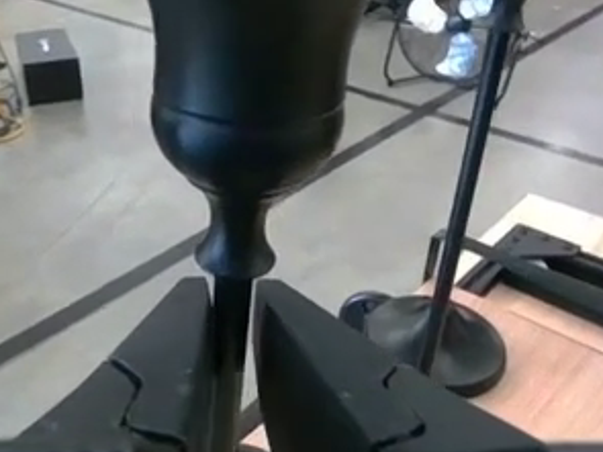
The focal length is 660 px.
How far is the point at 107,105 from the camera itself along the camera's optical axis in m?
2.997

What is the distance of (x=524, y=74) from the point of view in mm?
3533

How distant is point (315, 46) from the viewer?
8.3 centimetres

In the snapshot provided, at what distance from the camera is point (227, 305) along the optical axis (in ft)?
0.330

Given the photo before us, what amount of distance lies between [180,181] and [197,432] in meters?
2.437

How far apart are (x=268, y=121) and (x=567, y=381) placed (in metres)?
0.311

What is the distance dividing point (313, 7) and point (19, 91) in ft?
10.854

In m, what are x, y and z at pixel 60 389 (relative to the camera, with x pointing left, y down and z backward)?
(0.595, 0.407, -1.579)

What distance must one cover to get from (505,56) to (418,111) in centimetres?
298.7

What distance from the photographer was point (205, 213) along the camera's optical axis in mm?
2298

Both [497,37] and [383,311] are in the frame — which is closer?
[497,37]

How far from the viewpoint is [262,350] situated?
0.100 meters

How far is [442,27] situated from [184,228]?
1687mm

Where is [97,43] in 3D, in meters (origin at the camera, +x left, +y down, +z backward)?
(1.192, -1.066, -3.693)

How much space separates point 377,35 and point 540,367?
3772 millimetres

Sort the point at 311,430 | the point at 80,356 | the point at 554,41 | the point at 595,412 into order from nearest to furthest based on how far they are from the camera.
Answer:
the point at 311,430 → the point at 595,412 → the point at 80,356 → the point at 554,41

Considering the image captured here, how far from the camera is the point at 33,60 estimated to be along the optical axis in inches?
114.46

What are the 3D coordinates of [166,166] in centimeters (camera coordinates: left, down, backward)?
(53.1, -23.2, -254.6)

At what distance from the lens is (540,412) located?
33.8 cm

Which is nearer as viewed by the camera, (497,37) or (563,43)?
(497,37)

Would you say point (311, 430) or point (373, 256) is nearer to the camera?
point (311, 430)

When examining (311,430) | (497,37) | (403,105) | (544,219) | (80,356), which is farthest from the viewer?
(403,105)

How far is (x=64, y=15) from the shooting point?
13.487 feet
